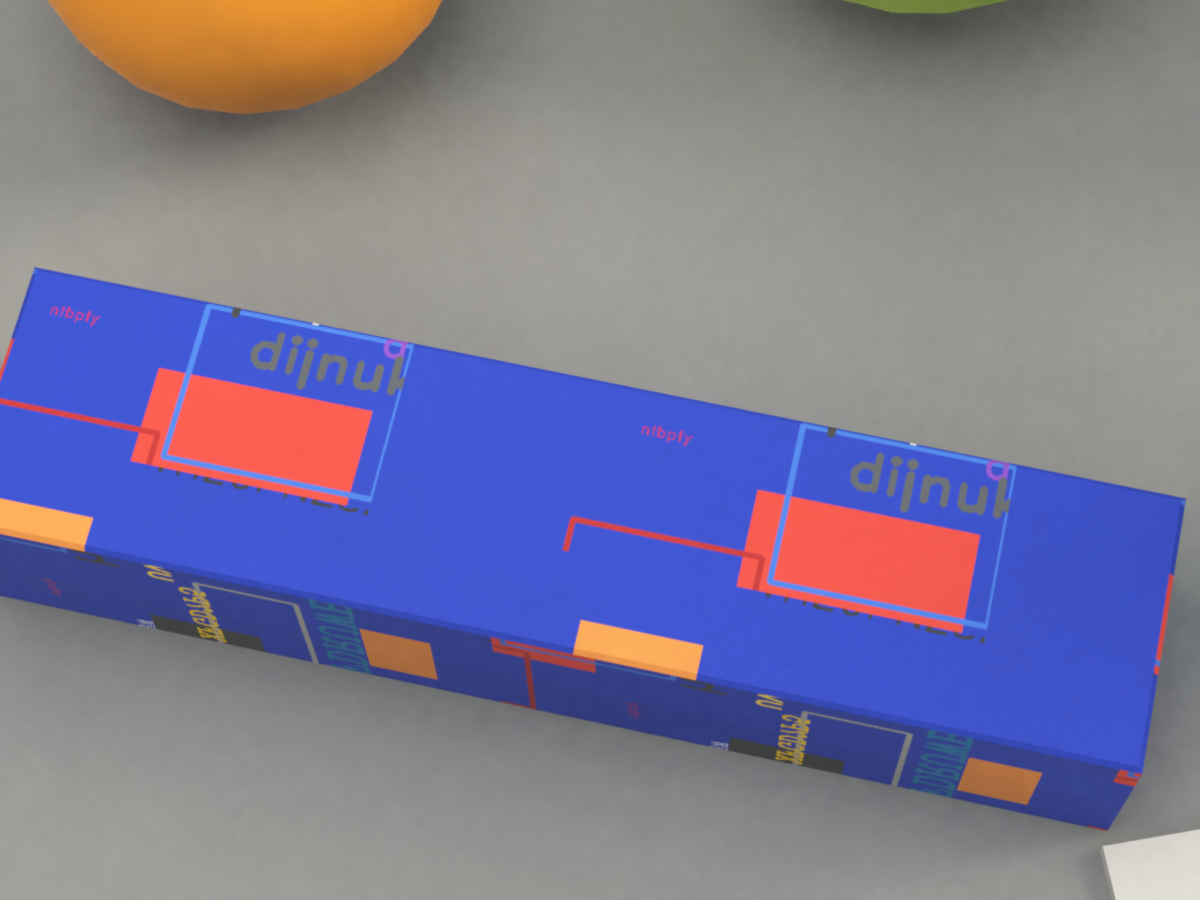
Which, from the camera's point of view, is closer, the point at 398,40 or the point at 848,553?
the point at 848,553

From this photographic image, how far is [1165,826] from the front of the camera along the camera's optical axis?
465 millimetres

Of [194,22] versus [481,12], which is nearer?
[194,22]

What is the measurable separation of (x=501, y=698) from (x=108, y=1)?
0.434ft

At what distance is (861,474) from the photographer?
450 millimetres

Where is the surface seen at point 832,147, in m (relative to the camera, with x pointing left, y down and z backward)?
(-0.042, -0.055, -0.513)

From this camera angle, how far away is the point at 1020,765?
44.2 cm

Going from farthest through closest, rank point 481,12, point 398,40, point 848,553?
point 481,12 > point 398,40 > point 848,553

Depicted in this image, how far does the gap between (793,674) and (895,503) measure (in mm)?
33

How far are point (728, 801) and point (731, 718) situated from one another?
0.021m

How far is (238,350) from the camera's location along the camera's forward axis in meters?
0.459

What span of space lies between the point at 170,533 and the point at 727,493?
8.8cm

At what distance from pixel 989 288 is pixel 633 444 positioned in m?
0.085

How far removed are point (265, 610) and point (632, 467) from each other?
6.3cm

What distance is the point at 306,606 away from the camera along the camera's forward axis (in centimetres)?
44.8

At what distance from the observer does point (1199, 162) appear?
51.1cm

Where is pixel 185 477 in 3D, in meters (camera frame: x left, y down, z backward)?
(0.066, 0.004, -0.451)

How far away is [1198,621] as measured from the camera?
0.478m

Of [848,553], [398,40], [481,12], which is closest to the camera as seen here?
[848,553]

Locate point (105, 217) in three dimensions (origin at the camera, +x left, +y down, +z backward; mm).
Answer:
(89, -42, -510)

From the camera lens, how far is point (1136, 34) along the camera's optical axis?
0.520m

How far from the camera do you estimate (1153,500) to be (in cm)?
44.7
